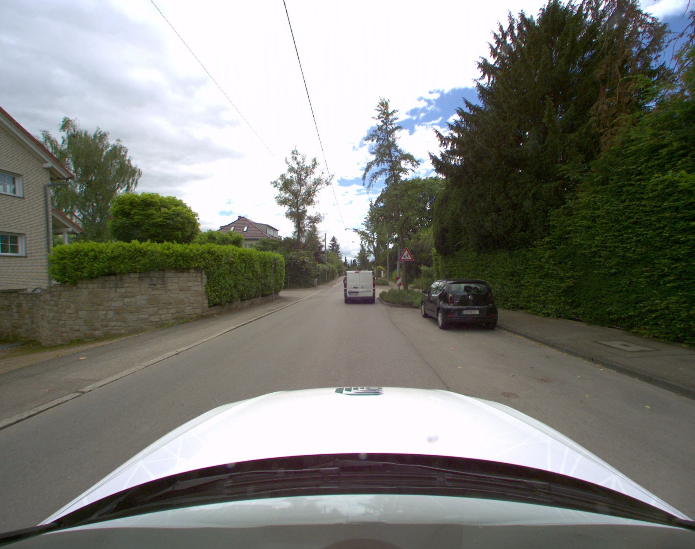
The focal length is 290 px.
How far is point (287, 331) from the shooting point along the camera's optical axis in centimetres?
855

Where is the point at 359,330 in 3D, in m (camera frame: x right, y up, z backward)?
(0.36, -1.58, -8.29)

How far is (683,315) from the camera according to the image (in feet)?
16.8

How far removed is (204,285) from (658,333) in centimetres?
1328

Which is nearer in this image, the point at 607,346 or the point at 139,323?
the point at 607,346

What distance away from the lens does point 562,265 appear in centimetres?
827

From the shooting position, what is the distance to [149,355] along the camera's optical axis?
6.27 m

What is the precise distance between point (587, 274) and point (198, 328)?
37.1 feet

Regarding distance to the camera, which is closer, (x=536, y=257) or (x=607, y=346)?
(x=607, y=346)

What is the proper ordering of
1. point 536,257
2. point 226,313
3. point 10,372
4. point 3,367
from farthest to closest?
point 226,313 > point 536,257 > point 3,367 > point 10,372

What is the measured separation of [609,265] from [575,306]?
5.82 ft

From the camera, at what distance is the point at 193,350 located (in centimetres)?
675

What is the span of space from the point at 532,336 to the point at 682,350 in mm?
2419

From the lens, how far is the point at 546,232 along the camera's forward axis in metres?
9.13

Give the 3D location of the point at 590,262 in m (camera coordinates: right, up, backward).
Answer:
(6.18, 0.30, -7.23)

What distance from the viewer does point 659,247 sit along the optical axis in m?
5.66

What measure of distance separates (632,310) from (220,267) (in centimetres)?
1314

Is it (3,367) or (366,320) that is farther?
(366,320)

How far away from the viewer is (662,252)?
17.9 feet

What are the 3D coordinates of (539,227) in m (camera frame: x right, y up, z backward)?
(5.98, 1.46, -8.89)

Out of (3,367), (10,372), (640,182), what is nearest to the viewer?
(10,372)

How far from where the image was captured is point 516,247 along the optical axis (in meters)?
10.8

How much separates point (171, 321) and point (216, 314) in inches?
85.8
